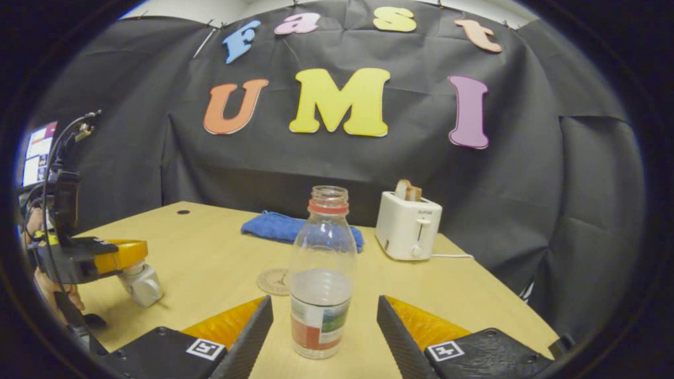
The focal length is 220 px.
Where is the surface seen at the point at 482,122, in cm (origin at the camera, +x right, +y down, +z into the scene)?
(50.3, -27.7, 56.7)

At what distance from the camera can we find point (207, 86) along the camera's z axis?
857 millimetres

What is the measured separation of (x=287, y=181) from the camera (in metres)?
0.750

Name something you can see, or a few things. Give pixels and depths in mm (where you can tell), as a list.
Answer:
- wooden table (209, 254): 401 mm
- coaster (273, 282): 333 mm
- clear water bottle (323, 274)

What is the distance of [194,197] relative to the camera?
2.892 feet

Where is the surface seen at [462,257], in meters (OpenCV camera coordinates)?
(0.374, 0.216, 0.509)

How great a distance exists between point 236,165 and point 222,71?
0.653 metres

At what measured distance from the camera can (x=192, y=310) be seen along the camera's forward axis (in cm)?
21.1

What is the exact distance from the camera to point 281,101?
0.756 m

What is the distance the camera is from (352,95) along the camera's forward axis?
0.696m

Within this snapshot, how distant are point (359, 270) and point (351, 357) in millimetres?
257

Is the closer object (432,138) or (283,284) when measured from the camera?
(283,284)

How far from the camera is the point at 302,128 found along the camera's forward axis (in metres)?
0.741

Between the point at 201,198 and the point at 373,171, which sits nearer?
the point at 373,171

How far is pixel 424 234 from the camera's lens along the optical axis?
0.473 meters

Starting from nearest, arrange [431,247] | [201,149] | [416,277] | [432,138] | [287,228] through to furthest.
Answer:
[416,277]
[431,247]
[287,228]
[432,138]
[201,149]

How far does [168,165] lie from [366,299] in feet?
3.929

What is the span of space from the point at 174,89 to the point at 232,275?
51.50 inches
